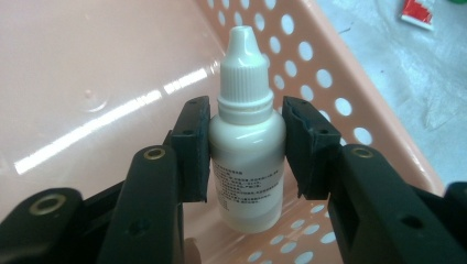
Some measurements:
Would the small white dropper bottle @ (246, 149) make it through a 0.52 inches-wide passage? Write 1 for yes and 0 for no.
0
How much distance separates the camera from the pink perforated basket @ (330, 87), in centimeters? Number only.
10.5
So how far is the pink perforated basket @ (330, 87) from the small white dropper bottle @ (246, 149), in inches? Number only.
1.9
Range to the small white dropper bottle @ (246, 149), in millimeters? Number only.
92
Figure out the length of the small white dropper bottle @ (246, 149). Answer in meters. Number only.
0.091
